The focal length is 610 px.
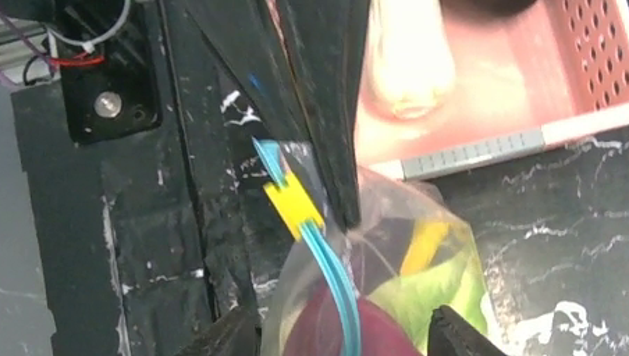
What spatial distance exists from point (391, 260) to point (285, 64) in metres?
0.064

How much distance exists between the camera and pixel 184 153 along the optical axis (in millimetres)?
452

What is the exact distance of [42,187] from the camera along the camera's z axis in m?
0.459

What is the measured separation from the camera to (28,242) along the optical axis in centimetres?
45.0

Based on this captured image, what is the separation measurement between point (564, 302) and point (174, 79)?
0.322 m

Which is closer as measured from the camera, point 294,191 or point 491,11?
point 294,191

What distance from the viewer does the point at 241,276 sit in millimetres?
426

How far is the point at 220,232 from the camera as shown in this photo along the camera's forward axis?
435 mm

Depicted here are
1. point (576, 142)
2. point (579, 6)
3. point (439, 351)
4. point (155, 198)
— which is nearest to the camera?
point (439, 351)

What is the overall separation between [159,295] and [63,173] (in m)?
0.119

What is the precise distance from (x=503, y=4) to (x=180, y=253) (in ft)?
0.904

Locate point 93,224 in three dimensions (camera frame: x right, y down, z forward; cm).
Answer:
(-16.0, 3.5, 44.7)

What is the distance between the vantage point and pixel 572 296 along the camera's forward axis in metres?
0.384

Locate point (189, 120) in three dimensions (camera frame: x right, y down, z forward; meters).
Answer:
(-0.091, -0.041, 0.457)

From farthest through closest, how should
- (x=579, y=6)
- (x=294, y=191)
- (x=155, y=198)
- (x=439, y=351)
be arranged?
(x=155, y=198), (x=579, y=6), (x=294, y=191), (x=439, y=351)

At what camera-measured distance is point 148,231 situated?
0.441 metres

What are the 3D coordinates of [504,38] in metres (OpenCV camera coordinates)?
(0.131, -0.095, 0.420)

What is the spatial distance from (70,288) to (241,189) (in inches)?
5.62

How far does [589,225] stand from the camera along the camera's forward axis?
393 mm

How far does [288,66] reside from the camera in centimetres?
14.9

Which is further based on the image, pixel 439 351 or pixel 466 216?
pixel 466 216

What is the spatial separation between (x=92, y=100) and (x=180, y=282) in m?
0.154

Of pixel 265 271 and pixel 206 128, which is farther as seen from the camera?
pixel 206 128
